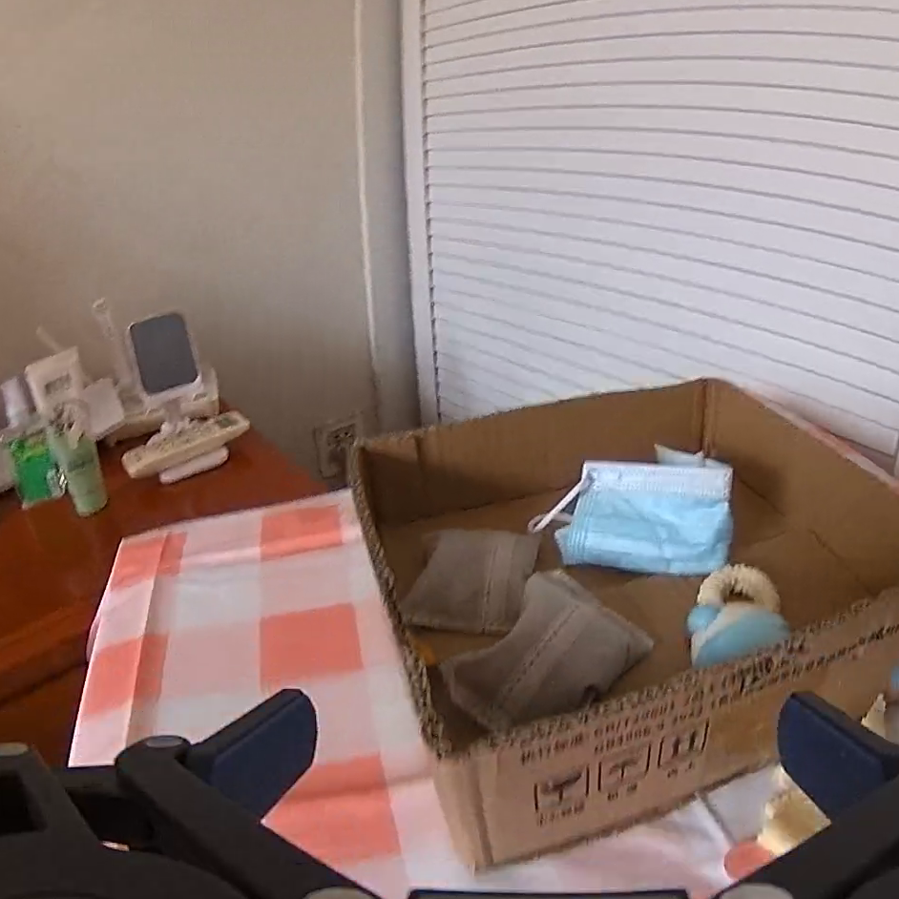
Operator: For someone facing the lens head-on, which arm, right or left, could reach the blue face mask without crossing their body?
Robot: left
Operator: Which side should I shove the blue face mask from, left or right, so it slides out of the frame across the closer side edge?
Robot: left
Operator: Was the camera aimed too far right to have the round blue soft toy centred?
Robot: no
